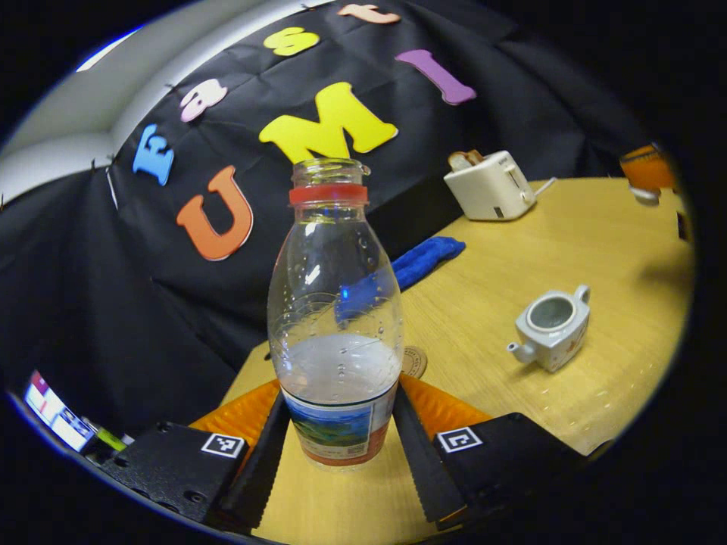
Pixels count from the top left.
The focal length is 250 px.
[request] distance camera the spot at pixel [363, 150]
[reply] 633 mm
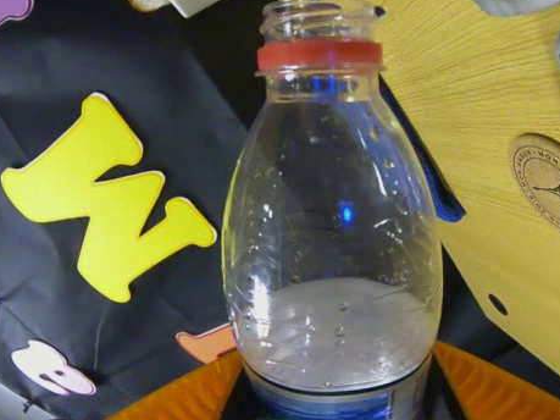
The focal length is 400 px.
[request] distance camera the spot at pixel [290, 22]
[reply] 85 mm
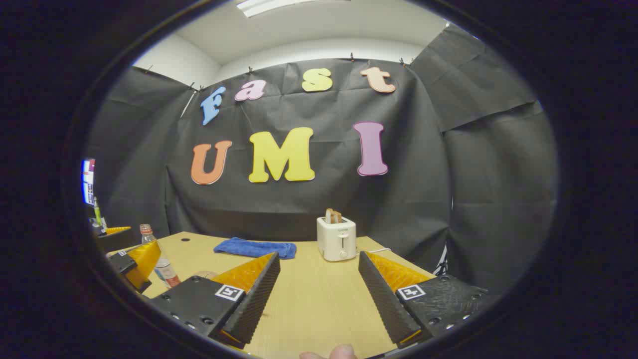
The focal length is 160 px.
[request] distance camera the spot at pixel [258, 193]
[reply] 757 mm
